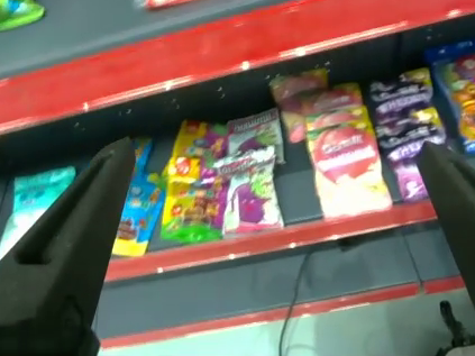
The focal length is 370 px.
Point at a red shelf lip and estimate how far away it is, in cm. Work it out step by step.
Location: (390, 5)
Edge pixels: (230, 18), (243, 70)
Apparent size = √((243 − 230)² + (70 − 18)²) = 54 px
Physical size ≈ 3.9 cm
Distance from the camera = focal length × physical size ÷ apparent size = 370 × 3.9 ÷ 54 = 26.7 cm
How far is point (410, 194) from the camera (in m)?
0.590
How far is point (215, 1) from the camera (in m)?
0.286
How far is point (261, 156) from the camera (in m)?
0.653
